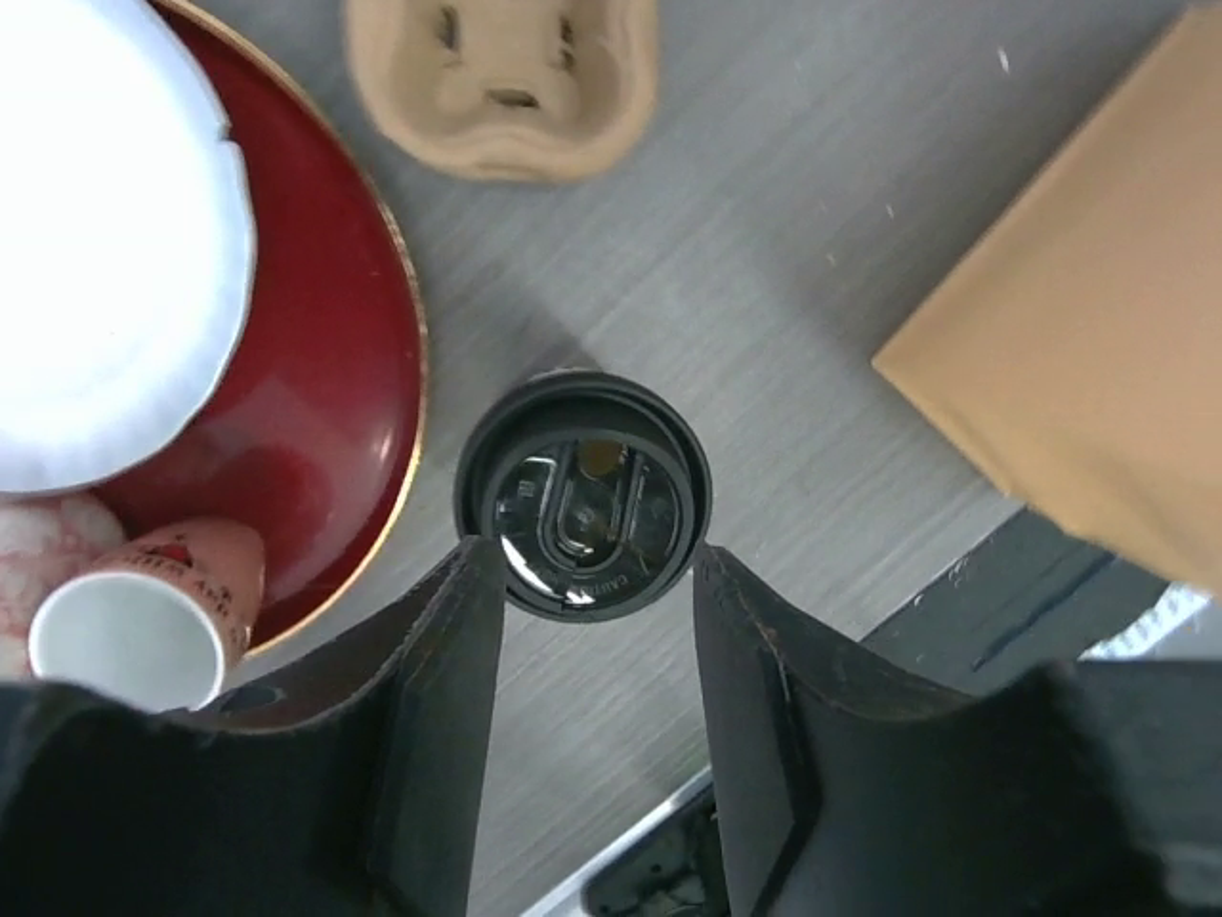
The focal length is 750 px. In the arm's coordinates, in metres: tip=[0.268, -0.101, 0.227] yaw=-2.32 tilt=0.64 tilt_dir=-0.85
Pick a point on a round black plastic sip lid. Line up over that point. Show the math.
Round black plastic sip lid: pixel (583, 472)
Spot straight below the gripper: (576, 451)
Offset right in the picture ≈ 0.003 m
Offset up in the picture ≈ -0.007 m
Picture right, in the arm's axes = (cos(yaw), sin(yaw)) = (cos(-2.32), sin(-2.32)) = (-0.681, -0.732)
Picture up, in the arm's axes = (-sin(yaw), cos(yaw)) = (0.732, -0.681)
Move = offset right * picture right + offset up * picture up = 0.003 * (-0.681, -0.732) + (-0.007) * (0.732, -0.681) = (-0.007, 0.003) m
Target = tip + move = (0.268, -0.101) + (-0.007, 0.003) = (0.261, -0.098) m
Length of the move = sqrt((-0.007)^2 + 0.003^2) = 0.008 m
Lined up before the move (within 0.02 m)? 0.008 < 0.02, so yes
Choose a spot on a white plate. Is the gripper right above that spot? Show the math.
White plate: pixel (125, 201)
Spot straight below the gripper: (576, 451)
Offset right in the picture ≈ -0.173 m
Offset up in the picture ≈ 0.083 m
Picture right, in the arm's axes = (cos(yaw), sin(yaw)) = (cos(-2.32), sin(-2.32)) = (-0.681, -0.732)
Picture up, in the arm's axes = (-sin(yaw), cos(yaw)) = (0.732, -0.681)
Move = offset right * picture right + offset up * picture up = -0.173 * (-0.681, -0.732) + 0.083 * (0.732, -0.681) = (0.179, 0.070) m
Target = tip + move = (0.268, -0.101) + (0.179, 0.070) = (0.447, -0.031) m
Length of the move = sqrt(0.179^2 + 0.070^2) = 0.192 m
Lined up (within 0.02 m)? 0.192 >= 0.02, so no
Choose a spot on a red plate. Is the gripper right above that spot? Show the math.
Red plate: pixel (302, 449)
Spot straight below the gripper: (576, 451)
Offset right in the picture ≈ -0.122 m
Offset up in the picture ≈ -0.023 m
Picture right, in the arm's axes = (cos(yaw), sin(yaw)) = (cos(-2.32), sin(-2.32)) = (-0.681, -0.732)
Picture up, in the arm's axes = (-sin(yaw), cos(yaw)) = (0.732, -0.681)
Move = offset right * picture right + offset up * picture up = -0.122 * (-0.681, -0.732) + (-0.023) * (0.732, -0.681) = (0.066, 0.105) m
Target = tip + move = (0.268, -0.101) + (0.066, 0.105) = (0.334, 0.004) m
Length of the move = sqrt(0.066^2 + 0.105^2) = 0.124 m
Lined up (within 0.02 m)? 0.124 >= 0.02, so no
